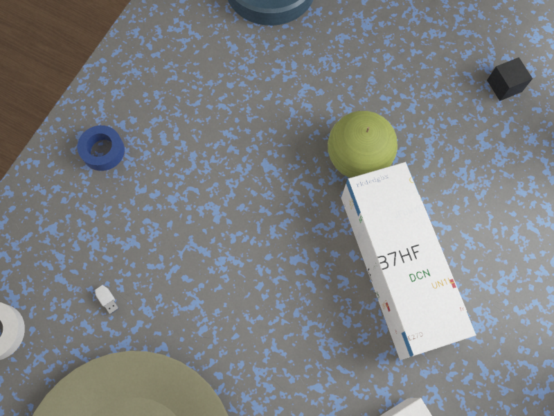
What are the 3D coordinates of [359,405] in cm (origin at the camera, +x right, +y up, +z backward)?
(9.2, -22.2, -66.4)

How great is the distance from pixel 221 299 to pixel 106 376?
154 millimetres

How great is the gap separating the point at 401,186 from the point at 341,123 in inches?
4.14

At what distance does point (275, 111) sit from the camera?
77.9 cm

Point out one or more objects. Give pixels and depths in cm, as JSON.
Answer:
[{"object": "block", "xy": [509, 79], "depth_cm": 75.7}, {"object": "USB stick", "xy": [106, 299], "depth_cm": 69.0}, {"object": "box", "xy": [405, 261], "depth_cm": 64.6}]

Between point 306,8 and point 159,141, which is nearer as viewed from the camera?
point 159,141

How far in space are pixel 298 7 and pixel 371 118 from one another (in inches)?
8.33

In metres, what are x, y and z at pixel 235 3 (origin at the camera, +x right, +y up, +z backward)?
(-0.057, 0.278, -0.803)

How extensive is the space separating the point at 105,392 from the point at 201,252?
0.625 feet

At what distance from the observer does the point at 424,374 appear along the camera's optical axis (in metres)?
0.675

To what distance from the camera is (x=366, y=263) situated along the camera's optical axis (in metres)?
0.704

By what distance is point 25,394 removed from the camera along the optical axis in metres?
0.665

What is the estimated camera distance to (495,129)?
0.773 meters

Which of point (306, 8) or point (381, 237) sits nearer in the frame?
point (381, 237)

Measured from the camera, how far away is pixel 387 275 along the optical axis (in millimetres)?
641

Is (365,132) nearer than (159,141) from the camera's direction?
Yes

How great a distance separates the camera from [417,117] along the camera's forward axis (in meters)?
0.777

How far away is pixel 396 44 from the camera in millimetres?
812
